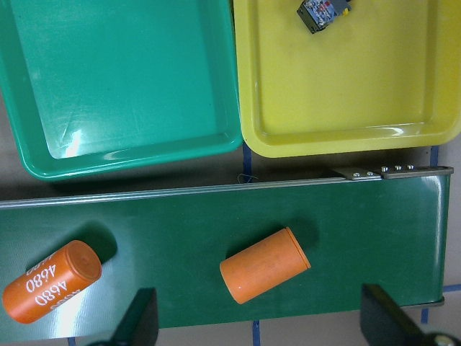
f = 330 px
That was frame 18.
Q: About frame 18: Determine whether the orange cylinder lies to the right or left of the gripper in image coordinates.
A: Left.
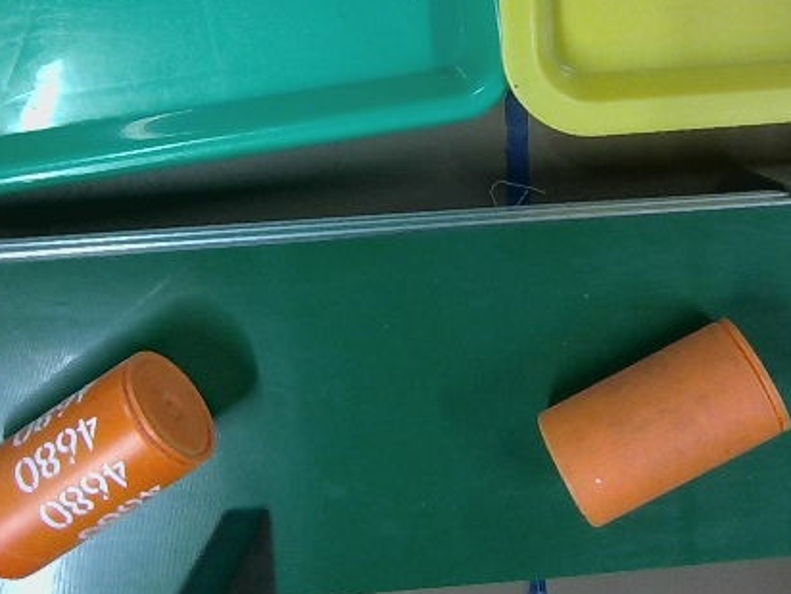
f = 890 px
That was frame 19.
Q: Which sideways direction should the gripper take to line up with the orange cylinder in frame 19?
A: Left.
